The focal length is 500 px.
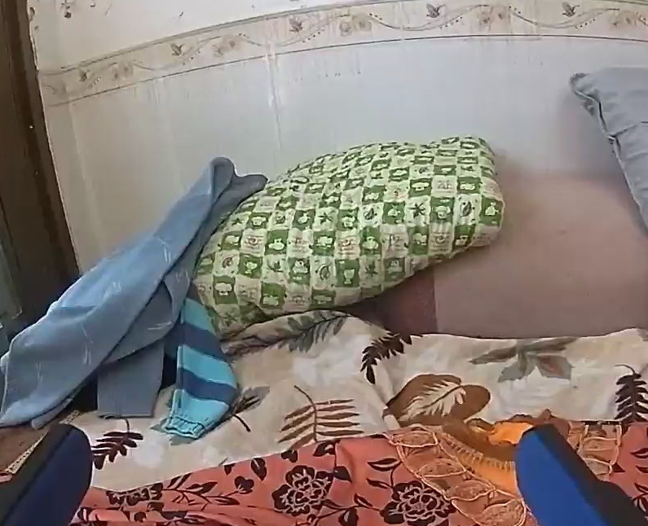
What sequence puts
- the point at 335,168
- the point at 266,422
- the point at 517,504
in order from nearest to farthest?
the point at 517,504
the point at 266,422
the point at 335,168

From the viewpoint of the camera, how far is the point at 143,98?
45.64 inches

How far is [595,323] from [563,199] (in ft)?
0.767

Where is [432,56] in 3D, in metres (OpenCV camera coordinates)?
(0.234, -0.441, 0.988)

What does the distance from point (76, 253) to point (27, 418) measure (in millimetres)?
736

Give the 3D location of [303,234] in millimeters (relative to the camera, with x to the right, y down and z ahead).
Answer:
(-32, -44, 786)

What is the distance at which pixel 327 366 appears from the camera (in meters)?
0.731

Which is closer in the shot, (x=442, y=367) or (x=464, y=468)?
(x=464, y=468)

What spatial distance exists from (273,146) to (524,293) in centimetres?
65.4

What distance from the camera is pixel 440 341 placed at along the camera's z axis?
761mm

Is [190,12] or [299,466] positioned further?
[190,12]

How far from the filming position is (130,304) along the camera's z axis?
26.75 inches

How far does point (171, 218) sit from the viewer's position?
79.8 cm

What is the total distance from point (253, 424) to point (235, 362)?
14.7 centimetres

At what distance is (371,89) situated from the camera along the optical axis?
1.041 metres

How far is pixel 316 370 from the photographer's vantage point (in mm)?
725

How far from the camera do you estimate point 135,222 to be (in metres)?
1.298

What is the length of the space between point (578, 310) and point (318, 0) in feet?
2.698

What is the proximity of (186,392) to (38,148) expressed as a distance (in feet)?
2.790

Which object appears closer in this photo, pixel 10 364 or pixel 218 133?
pixel 10 364

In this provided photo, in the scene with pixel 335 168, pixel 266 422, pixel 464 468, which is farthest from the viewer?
pixel 335 168

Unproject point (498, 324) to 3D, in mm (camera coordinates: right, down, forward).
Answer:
(295, 102, 806)

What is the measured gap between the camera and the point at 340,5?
39.01 inches
